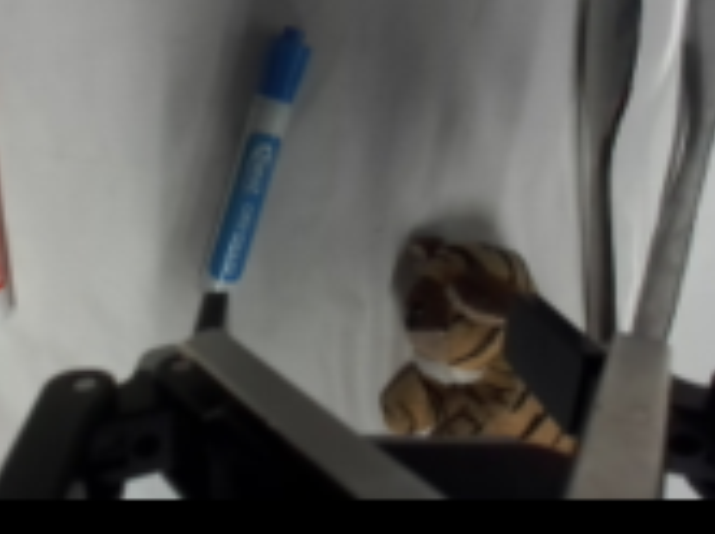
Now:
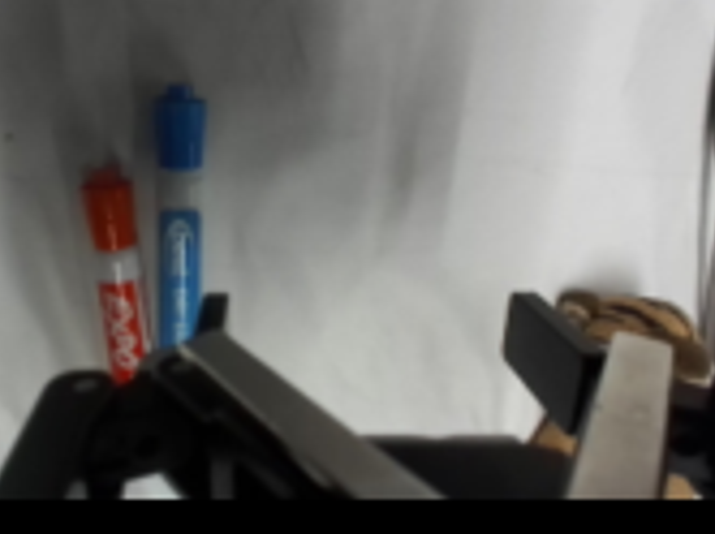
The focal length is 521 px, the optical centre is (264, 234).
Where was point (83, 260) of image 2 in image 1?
out of view
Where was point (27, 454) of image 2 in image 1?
on the gripper
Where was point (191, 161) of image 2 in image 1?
moved
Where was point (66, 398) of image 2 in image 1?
on the gripper
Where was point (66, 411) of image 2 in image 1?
on the gripper
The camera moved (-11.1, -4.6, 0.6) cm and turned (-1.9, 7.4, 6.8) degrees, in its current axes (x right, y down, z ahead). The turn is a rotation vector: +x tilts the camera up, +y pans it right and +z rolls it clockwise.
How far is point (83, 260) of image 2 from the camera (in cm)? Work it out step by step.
Same point in image 1: out of view, so can't triangulate
Depth by eye ~ 20.2 cm
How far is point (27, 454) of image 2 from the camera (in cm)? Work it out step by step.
Same point in image 1: it moves with the camera, so can't triangulate
Depth by eye ~ 8.3 cm
